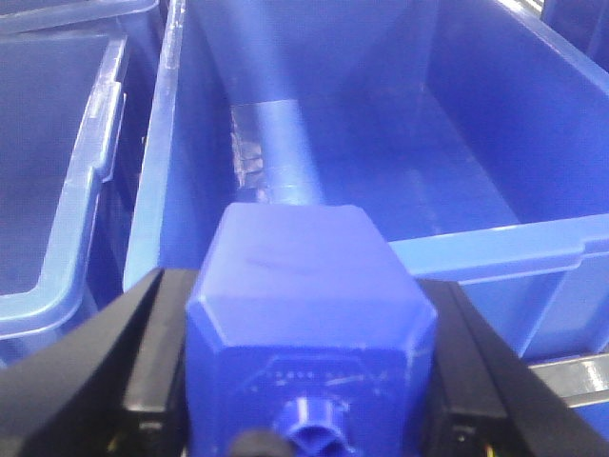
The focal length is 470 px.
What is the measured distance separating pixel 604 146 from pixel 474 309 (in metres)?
0.326

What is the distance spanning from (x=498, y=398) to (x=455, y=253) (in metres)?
0.181

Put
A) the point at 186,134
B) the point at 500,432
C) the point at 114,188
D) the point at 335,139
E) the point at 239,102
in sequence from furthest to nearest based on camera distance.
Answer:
the point at 239,102 > the point at 335,139 > the point at 186,134 > the point at 114,188 > the point at 500,432

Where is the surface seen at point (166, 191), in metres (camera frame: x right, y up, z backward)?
(-0.080, 0.010, -0.298)

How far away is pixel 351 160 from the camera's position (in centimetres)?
57.4

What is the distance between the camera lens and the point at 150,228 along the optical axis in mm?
270

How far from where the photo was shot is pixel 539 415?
6.8 cm

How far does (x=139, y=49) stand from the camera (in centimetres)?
50.5

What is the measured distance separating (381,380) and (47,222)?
21.34 inches

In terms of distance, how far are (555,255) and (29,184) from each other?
56.2 cm

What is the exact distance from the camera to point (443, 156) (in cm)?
56.4

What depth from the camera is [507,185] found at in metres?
0.491

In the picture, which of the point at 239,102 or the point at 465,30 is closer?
the point at 465,30

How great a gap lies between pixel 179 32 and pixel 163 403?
46.0 centimetres

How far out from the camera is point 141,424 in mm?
74

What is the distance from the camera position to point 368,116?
0.638 metres

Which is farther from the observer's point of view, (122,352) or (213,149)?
(213,149)

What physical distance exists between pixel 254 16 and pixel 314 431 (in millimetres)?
596

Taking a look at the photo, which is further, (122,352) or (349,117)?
(349,117)

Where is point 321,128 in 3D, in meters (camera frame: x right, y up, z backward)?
(0.038, 0.107, -0.626)

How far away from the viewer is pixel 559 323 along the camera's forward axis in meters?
0.328

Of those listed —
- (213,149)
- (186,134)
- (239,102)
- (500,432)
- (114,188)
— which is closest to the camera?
(500,432)

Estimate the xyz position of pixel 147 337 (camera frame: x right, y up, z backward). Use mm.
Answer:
(-28, -25, -89)
